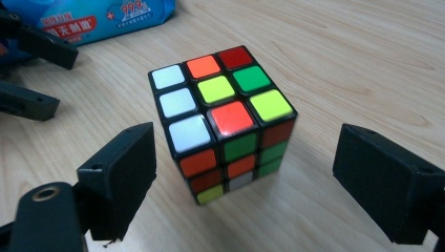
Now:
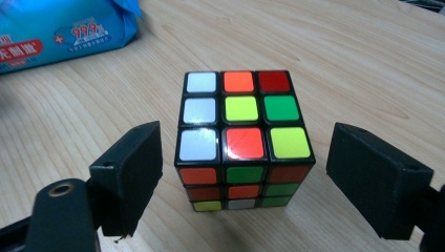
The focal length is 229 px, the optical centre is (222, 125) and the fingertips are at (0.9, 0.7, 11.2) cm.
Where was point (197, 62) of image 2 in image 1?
[233, 33]
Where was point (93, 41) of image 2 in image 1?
[138, 17]
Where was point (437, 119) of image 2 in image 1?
out of view
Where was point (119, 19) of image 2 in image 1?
out of view
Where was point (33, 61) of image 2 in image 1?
[87, 37]
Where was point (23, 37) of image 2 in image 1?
[81, 14]
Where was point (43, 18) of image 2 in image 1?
out of view
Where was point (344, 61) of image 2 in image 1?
[368, 26]
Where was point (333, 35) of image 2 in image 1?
[354, 5]
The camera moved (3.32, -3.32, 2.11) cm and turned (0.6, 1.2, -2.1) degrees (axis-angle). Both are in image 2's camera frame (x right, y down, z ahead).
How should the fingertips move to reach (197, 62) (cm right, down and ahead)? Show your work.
Same point in image 1: (233, 33)
Lens distortion: small
With the camera's turn undone = (233, 33) rotated by (-0.6, -1.2, 2.1) degrees = (231, 36)
Parallax in x = 231 - 197 = 34 px
Pixels from centre = 231 - 222 = 9 px
Depth = (focal length * move right - pixels from centre * move ahead) / parallax = (229 * 3.32 - 9 * 2.11) / 34 = (760.28 - 18.99) / 34 = 741.29 / 34 = 21.8 cm
Right of the camera = (x - centre x) * depth / focal length = (197 - 222) * 21.8 / 229 = -2.4 cm
Down from the camera = (y - centre y) * depth / focal length = (62 - 125) * 21.8 / 229 = -6.0 cm
Offset = (right, down, depth) - fingertips = (-2.4, -6.0, 21.8) - (0.9, 0.7, 11.2) = (-3.3, -6.7, 10.6) cm
Between the fingers? no
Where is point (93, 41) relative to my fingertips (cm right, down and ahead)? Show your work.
Same point in image 1: (138, 17)
Lens distortion: small
With the camera's turn undone = (138, 17) rotated by (-0.6, -1.2, 2.1) degrees = (137, 16)
Parallax in x = 137 - 93 = 44 px
Pixels from centre = 137 - 222 = -85 px
Depth = (focal length * move right - pixels from centre * move ahead) / parallax = (229 * 3.32 - (-85) * 2.11) / 44 = (760.28 - (-179.35)) / 44 = 939.63 / 44 = 21.4 cm
Right of the camera = (x - centre x) * depth / focal length = (93 - 222) * 21.4 / 229 = -12.1 cm
Down from the camera = (y - centre y) * depth / focal length = (41 - 125) * 21.4 / 229 = -7.8 cm
Offset = (right, down, depth) - fingertips = (-12.1, -7.8, 21.4) - (0.9, 0.7, 11.2) = (-13.0, -8.5, 10.2) cm
Between the fingers? no
